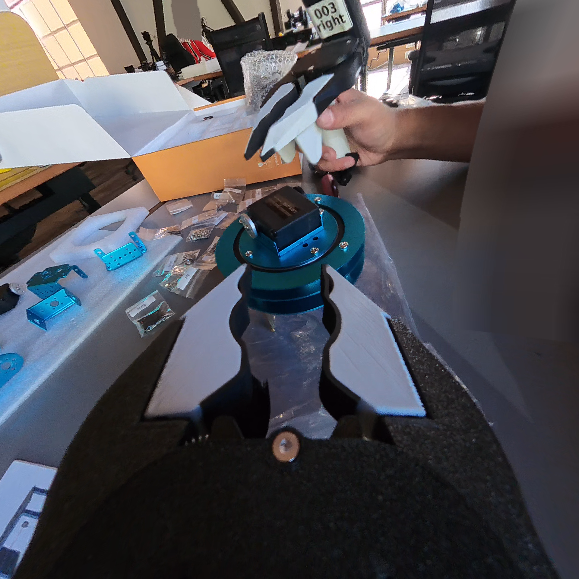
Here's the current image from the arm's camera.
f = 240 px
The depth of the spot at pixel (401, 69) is 3919 mm.
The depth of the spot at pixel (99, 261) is 366 mm.
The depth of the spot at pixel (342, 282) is 115 mm.
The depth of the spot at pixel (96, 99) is 633 mm.
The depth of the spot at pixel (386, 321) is 92 mm.
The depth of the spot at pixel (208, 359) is 76 mm.
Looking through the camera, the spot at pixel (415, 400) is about 65 mm away.
